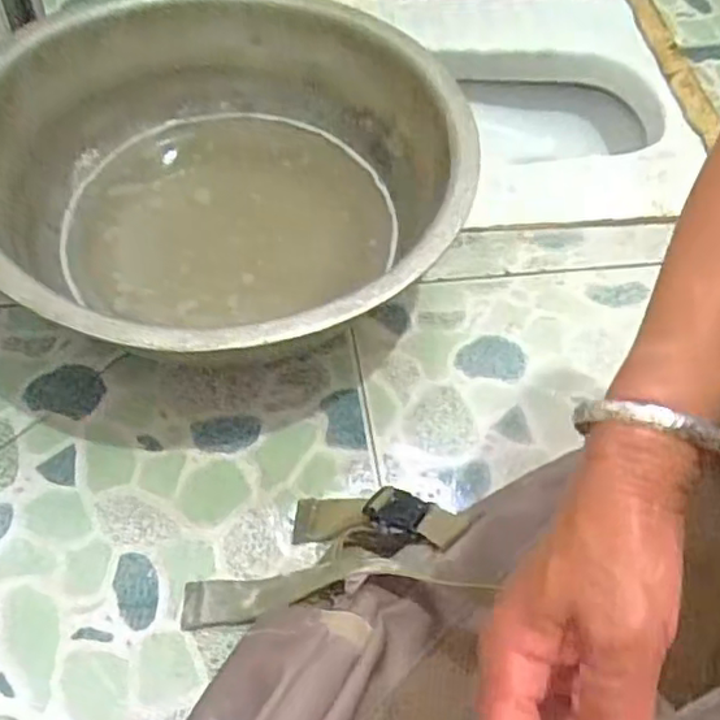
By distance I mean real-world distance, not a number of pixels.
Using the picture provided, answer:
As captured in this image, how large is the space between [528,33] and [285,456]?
57.7cm

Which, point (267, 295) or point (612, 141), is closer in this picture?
point (267, 295)

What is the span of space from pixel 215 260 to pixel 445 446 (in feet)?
0.723

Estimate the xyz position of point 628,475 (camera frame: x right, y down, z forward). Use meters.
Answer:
(0.093, 0.040, 0.261)

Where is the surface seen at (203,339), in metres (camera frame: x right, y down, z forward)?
(-0.085, -0.011, 0.401)

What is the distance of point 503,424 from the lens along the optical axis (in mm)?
509

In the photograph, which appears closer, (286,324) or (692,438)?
(692,438)

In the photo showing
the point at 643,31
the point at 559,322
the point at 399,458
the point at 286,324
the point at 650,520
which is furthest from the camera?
the point at 643,31

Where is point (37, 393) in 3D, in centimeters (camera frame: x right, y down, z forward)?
(-21.9, 2.2, 49.9)

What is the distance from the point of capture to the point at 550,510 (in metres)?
0.443

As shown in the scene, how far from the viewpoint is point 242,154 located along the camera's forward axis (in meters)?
0.636

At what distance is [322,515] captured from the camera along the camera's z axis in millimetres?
452

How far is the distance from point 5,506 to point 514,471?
1.055ft

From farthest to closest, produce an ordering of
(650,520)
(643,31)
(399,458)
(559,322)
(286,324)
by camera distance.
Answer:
(643,31)
(559,322)
(399,458)
(286,324)
(650,520)

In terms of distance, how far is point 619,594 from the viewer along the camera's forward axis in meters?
0.243

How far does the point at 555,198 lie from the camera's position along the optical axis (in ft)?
2.230

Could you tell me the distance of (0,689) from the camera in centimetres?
38.9

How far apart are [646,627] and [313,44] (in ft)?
1.724

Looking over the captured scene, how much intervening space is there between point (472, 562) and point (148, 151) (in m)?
0.430

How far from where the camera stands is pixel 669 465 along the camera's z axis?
26.6 centimetres

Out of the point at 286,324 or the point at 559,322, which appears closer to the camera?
the point at 286,324

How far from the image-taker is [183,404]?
50.4 centimetres
